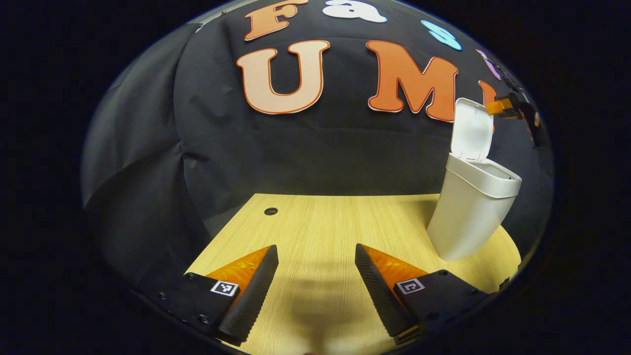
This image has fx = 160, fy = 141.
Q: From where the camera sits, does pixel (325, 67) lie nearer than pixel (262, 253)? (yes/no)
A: no
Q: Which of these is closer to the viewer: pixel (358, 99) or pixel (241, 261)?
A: pixel (241, 261)
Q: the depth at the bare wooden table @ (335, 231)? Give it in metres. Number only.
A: 0.462
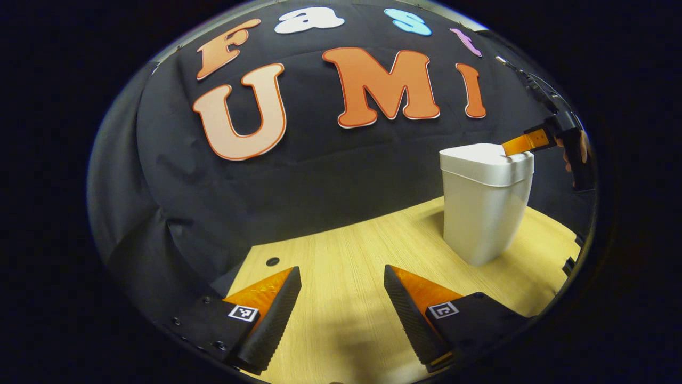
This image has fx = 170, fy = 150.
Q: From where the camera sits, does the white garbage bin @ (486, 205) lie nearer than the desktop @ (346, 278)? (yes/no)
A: yes
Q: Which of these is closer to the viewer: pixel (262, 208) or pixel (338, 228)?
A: pixel (262, 208)
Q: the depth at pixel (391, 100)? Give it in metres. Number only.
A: 0.425
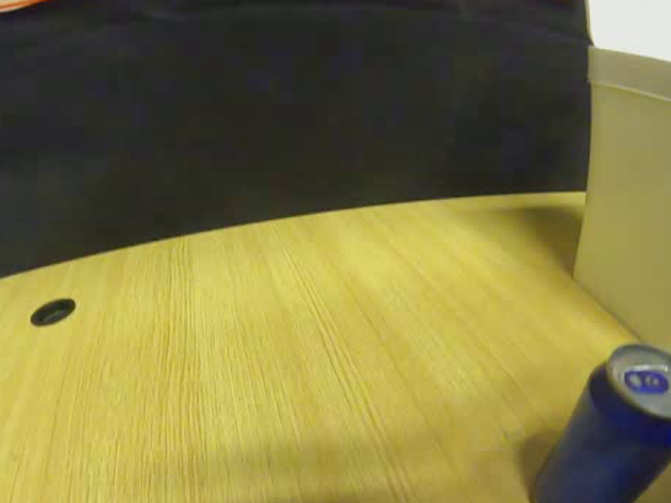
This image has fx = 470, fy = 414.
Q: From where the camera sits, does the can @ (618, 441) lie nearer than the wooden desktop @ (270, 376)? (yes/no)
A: yes
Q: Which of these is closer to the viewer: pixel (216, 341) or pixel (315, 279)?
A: pixel (216, 341)
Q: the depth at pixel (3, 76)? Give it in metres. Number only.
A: 0.376
